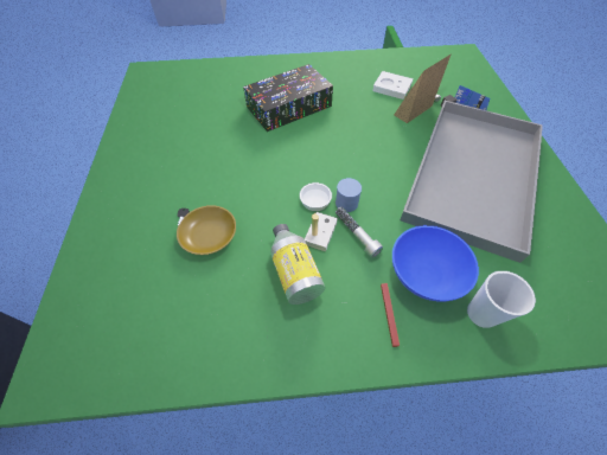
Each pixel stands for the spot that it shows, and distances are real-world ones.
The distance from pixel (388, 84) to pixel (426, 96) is 14.2 cm.
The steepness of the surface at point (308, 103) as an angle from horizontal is 90 deg.
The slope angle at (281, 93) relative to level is 0 deg.
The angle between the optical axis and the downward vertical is 34 deg.
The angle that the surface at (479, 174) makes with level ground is 0 deg.
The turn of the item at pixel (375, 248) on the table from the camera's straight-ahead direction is 33 deg.
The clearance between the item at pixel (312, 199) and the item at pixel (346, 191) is 1.0 cm.
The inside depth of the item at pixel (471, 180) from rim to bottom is 2.8 cm.
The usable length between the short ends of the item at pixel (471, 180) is 38.3 cm.
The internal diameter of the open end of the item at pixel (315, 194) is 6.2 cm.
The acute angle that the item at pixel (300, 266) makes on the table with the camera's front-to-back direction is 20 deg.
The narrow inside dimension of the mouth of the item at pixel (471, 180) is 22.4 cm.
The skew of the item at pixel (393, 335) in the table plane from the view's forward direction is 2 deg.
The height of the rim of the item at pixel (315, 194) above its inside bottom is 1.4 cm.
